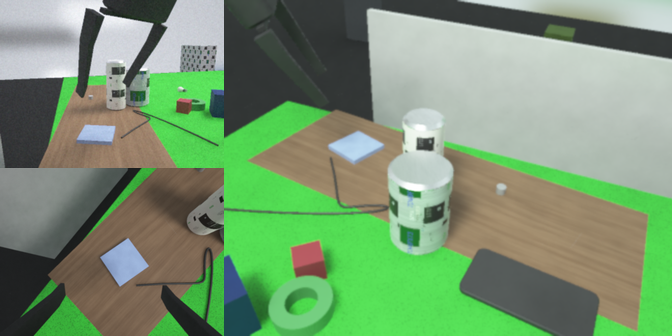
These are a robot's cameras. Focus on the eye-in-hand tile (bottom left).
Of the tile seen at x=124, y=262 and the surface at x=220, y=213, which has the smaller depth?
surface at x=220, y=213

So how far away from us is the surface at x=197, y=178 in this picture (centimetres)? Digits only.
27.7

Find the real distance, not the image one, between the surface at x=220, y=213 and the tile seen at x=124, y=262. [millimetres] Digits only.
160

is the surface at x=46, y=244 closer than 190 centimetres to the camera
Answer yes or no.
Yes.

